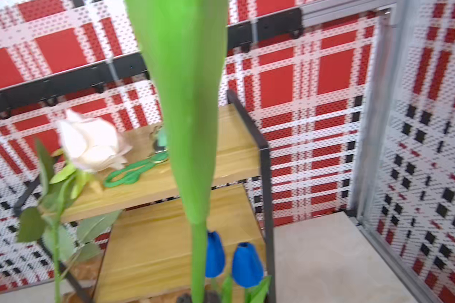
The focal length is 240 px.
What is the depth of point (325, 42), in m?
0.448
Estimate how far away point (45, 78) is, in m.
0.396
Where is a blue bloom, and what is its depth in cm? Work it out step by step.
Position in the image: (247, 268)
Edge pixels: (232, 265), (262, 265)
Apparent span = 262 - 232 = 30 px
Real span ~ 3.1 cm
Depth = focal length * real span / apparent span = 240 * 3.1 / 30 = 24.8 cm
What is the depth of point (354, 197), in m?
0.639
